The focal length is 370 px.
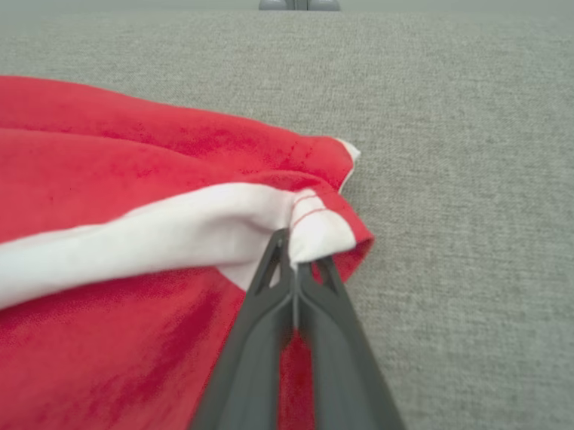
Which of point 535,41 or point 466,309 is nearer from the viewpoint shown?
point 466,309

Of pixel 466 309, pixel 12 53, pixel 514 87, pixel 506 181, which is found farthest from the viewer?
pixel 12 53

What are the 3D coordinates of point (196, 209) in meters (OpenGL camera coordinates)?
(-0.023, 0.001, -0.097)

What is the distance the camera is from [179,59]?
0.605ft

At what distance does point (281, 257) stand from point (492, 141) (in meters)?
0.10

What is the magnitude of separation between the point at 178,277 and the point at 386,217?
0.07m

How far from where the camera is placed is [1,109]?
0.403 feet

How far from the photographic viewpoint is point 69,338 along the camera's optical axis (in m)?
0.09

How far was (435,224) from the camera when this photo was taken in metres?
0.12

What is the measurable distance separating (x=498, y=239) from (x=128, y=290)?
0.354 ft

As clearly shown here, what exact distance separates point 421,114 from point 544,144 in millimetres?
45

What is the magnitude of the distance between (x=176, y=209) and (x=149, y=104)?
51 mm

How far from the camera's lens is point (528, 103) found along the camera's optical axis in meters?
0.15

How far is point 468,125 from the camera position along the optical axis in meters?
0.14

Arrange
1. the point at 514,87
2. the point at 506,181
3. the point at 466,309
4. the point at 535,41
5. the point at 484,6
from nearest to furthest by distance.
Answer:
the point at 466,309, the point at 506,181, the point at 514,87, the point at 535,41, the point at 484,6

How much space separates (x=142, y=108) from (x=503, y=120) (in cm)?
13.3

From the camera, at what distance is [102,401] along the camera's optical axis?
8.8 centimetres

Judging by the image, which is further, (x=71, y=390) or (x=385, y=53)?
(x=385, y=53)

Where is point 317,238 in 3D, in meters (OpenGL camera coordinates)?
(0.007, -0.006, -0.090)

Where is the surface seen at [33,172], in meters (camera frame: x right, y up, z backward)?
(-0.073, 0.012, -0.106)

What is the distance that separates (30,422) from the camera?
8.4cm

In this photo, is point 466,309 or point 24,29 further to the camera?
point 24,29

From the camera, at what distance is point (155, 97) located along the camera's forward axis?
0.538ft
